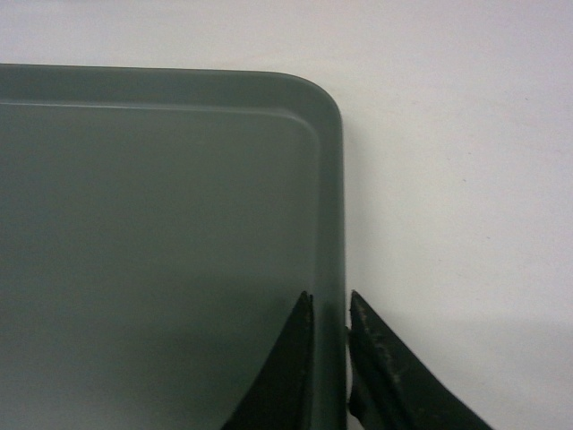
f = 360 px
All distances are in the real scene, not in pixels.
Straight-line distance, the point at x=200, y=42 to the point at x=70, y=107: 85 millimetres.
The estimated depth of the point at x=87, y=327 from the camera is 111 millimetres.
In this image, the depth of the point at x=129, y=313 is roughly 114 millimetres.
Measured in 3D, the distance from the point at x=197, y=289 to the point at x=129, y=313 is 22 millimetres.
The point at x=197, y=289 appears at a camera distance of 119 millimetres.
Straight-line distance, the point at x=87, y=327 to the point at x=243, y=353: 50 millimetres.
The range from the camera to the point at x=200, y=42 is 216 millimetres.
